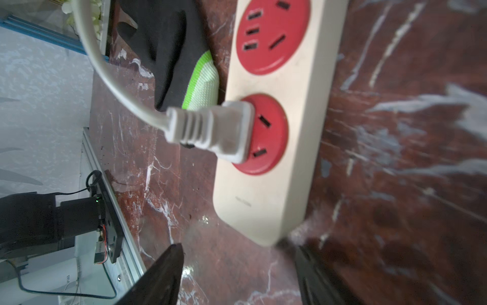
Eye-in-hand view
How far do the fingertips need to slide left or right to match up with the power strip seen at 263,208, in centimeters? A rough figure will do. 1 cm to the right
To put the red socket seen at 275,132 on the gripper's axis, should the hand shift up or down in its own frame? up
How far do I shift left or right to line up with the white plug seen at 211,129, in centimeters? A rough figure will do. 1 cm to the left
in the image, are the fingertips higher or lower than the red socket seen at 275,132 lower
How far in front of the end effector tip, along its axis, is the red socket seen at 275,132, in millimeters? approx. 8 mm
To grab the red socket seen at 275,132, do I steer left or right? right
